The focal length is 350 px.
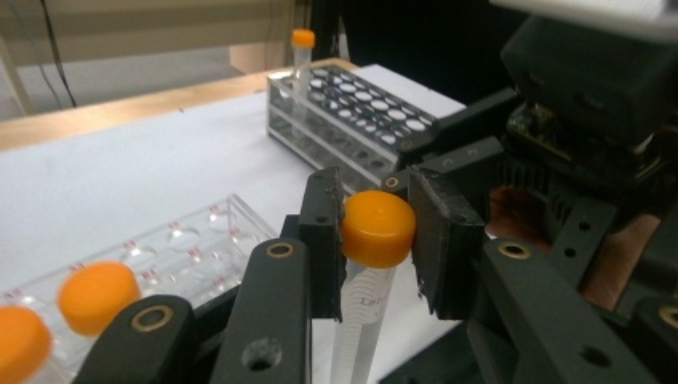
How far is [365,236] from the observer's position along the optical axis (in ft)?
0.304

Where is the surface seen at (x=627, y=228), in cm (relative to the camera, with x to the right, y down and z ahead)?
(9.2, 1.1, 11.0)

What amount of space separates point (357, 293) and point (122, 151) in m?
0.347

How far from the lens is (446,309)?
83 mm

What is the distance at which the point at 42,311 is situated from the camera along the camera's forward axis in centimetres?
14.9

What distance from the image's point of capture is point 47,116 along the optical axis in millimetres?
420

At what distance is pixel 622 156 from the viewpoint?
0.107m

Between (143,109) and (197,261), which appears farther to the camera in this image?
(143,109)

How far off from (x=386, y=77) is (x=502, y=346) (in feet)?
1.997

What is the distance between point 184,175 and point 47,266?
0.432 ft

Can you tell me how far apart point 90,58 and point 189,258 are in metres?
1.517

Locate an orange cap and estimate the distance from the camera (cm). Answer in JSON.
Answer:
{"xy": [378, 229], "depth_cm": 9.4}

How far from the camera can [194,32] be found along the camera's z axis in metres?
1.494

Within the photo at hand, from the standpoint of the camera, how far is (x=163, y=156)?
14.10 inches

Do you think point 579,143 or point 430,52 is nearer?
point 579,143

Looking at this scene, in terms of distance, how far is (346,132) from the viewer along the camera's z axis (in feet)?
1.032

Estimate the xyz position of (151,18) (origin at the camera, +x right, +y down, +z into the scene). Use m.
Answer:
(-0.742, -0.687, 1.361)

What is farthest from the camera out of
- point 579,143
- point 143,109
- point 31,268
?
point 143,109
